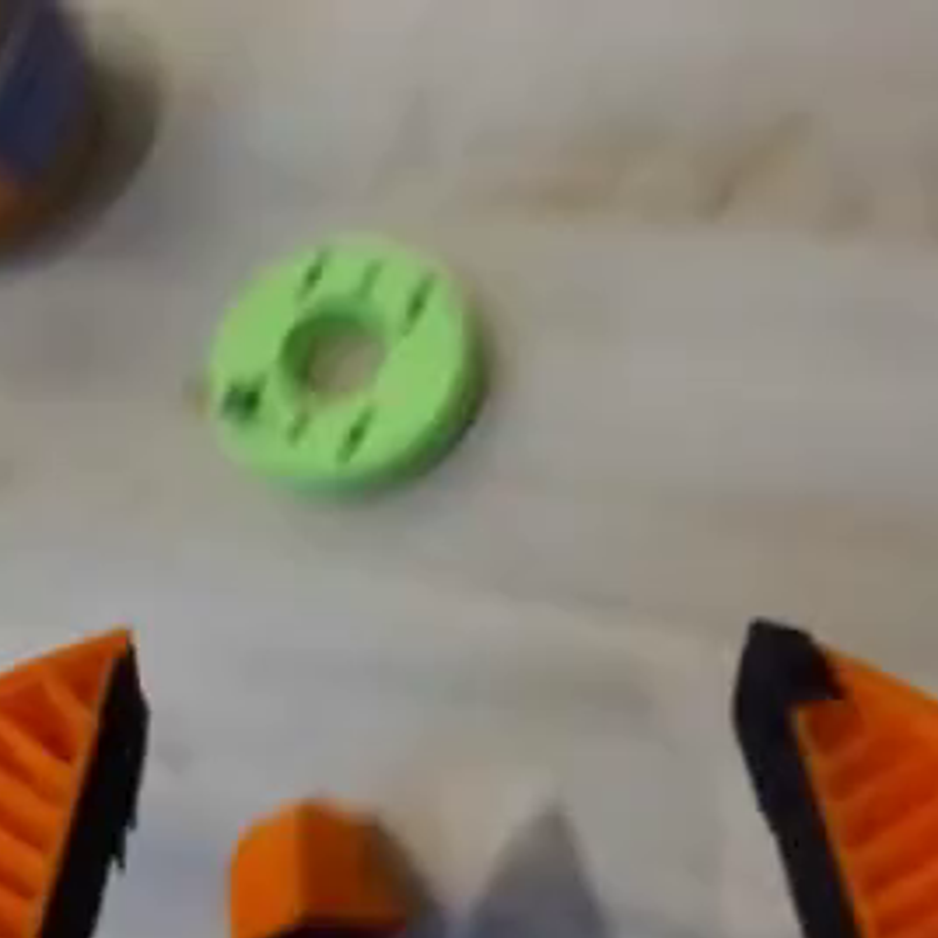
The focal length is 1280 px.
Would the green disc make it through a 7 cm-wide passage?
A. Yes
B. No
B
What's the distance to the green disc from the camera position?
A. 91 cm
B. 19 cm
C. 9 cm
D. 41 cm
D
